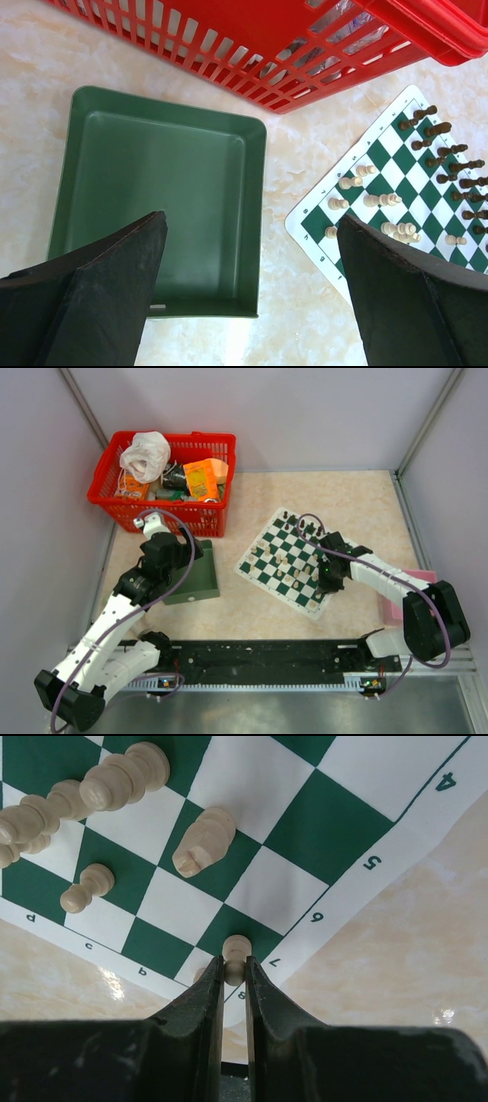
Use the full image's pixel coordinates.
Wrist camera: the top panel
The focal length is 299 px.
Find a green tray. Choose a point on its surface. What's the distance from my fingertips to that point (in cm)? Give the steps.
Where the fingertips would meet: pixel (249, 221), depth ≈ 14.9 cm
Green tray: pixel (160, 191), depth ≈ 32.4 cm
Ahead = object depth − fingertip depth = 32.4 − 14.9 = 17.5 cm
Right of the fingertips ≈ -9.6 cm
Down from the fingertips ≈ -1.0 cm
Distance = √(ahead² + right² + down²) = √(17.5² + (-9.6)² + (-1.0)²) = 20.0 cm
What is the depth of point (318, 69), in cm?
25.8
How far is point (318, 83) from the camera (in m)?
0.27
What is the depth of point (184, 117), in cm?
32.1
